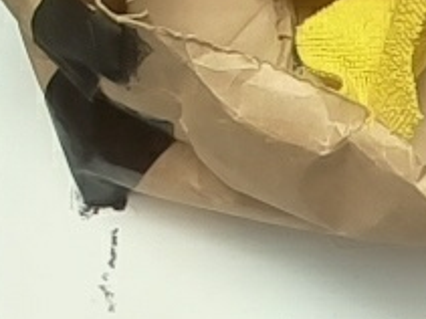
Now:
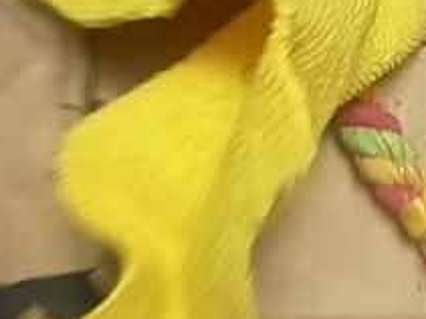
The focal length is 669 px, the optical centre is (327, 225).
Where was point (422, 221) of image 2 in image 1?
out of view
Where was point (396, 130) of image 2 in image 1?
out of view
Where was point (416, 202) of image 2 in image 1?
out of view
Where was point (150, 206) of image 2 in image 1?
[348, 61]
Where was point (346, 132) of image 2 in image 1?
out of view
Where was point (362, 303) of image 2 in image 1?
out of view
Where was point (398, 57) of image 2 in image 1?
out of view
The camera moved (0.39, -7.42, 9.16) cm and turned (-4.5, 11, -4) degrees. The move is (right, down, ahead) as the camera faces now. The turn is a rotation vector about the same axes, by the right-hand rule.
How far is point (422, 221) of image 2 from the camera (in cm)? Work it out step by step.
In image 1: out of view, so can't triangulate
Depth ≈ 19.2 cm
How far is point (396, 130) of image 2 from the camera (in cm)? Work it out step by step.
In image 1: out of view, so can't triangulate
Depth ≈ 19.2 cm
